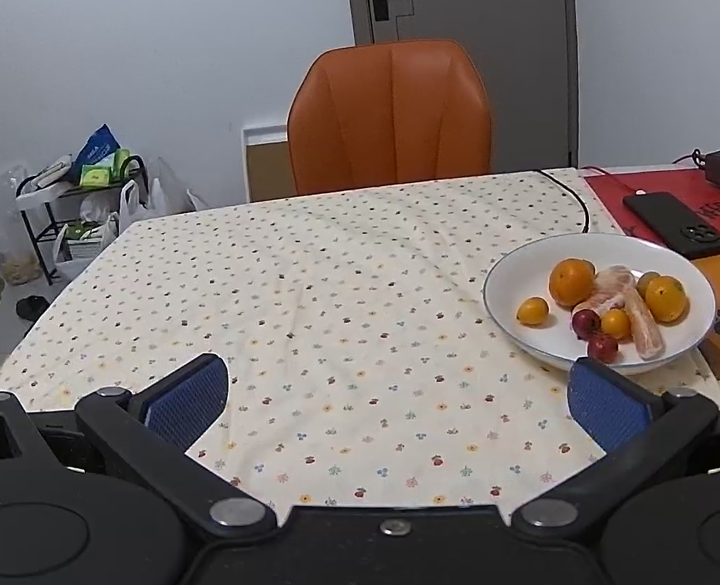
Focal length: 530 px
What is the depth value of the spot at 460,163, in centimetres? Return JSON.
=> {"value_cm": 117.0}
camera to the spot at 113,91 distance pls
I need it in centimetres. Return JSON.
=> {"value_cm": 204.2}
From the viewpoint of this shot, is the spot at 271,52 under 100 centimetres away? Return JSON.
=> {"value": false}
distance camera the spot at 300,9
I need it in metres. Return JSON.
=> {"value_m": 1.866}
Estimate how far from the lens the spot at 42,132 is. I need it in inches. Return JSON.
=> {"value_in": 84.2}
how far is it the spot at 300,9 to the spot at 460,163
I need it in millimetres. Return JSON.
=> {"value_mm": 1167}
